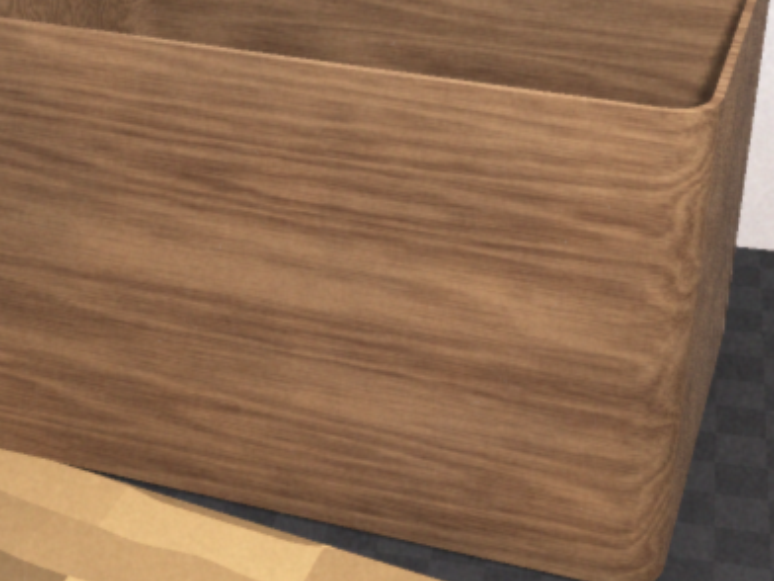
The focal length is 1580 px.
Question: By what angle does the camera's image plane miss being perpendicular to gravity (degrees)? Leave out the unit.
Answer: 59

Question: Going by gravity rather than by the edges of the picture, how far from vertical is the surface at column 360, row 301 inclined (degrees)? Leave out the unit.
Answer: 0

